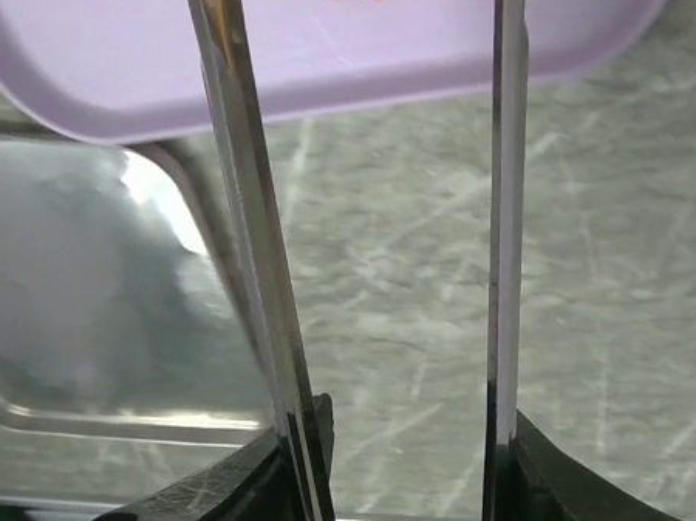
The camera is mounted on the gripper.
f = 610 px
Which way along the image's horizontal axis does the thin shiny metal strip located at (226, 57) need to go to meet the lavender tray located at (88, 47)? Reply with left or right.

Left.

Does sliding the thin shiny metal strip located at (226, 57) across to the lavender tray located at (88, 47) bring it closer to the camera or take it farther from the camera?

Farther.

